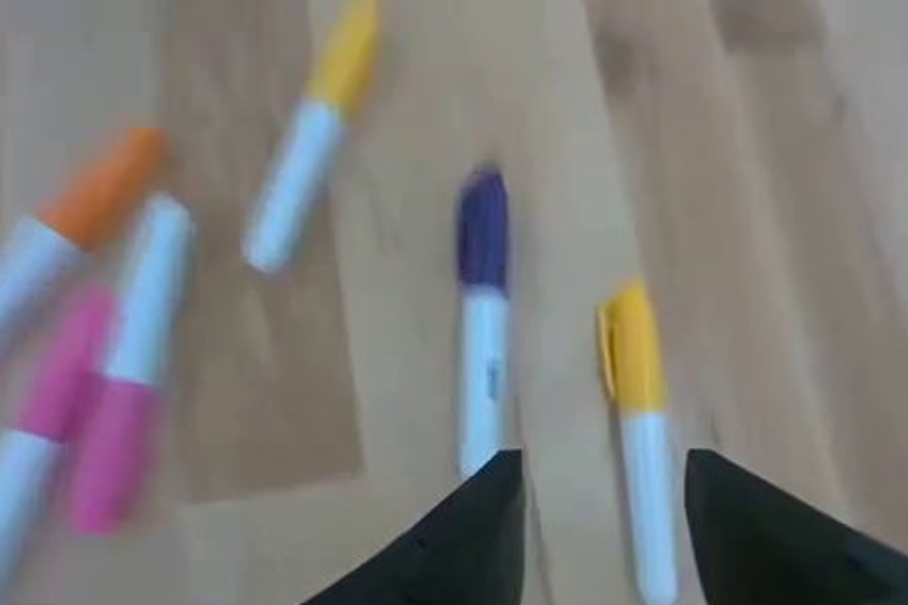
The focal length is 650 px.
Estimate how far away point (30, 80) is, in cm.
18.4
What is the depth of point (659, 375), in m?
0.178
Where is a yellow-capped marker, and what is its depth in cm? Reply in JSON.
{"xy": [639, 447], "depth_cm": 17.2}
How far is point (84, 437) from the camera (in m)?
0.160
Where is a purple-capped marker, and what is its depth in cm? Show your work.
Location: (482, 340)
Edge pixels: (459, 322), (511, 321)
Size in pixels = √((511 − 459)² + (322 − 321)²) = 52 px
True size ≈ 1.4 cm
Depth = focal length × true size / size in pixels = 650 × 1.4 / 52 = 17.5 cm
